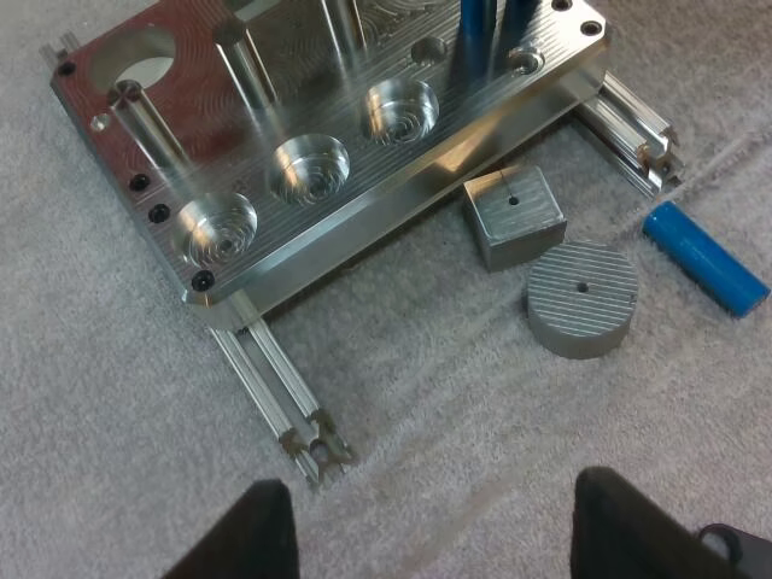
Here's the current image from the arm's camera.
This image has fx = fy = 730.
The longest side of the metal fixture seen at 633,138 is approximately 2.4 inches.
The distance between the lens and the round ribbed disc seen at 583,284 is 13.2 inches.
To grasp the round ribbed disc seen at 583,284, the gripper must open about 1.9 inches.
